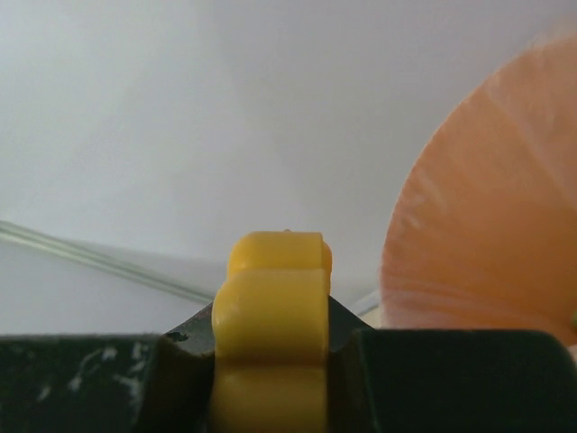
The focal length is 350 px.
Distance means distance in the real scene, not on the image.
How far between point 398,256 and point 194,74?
328 mm

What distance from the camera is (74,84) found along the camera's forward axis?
0.49 meters

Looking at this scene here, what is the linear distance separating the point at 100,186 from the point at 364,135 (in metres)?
0.52

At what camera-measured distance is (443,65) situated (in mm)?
365

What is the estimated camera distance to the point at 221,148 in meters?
0.54

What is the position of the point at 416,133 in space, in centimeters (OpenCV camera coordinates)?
(16.0, -10.7, 44.1)

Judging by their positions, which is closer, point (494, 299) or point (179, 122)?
point (494, 299)

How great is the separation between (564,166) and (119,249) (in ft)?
2.96

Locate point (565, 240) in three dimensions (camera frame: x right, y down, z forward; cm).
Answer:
(25.2, 1.9, 31.7)

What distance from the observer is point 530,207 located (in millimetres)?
316

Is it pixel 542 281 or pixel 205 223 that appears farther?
pixel 205 223

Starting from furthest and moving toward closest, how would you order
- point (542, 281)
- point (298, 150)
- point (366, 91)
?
point (298, 150) > point (366, 91) > point (542, 281)

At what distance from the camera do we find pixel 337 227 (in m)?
0.64

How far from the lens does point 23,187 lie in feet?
2.41

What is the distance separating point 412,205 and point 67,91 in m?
0.50

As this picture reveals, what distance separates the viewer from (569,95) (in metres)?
0.24

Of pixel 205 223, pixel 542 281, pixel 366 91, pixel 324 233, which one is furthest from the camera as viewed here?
pixel 205 223

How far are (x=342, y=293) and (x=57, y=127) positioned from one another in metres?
0.68

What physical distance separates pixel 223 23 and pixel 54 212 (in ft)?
2.16

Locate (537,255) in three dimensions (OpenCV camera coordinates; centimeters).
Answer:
(23.4, 3.4, 32.7)

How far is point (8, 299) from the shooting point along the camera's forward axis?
32.85 inches

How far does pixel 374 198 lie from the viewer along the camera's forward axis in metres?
0.56

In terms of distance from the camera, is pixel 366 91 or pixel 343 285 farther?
pixel 343 285
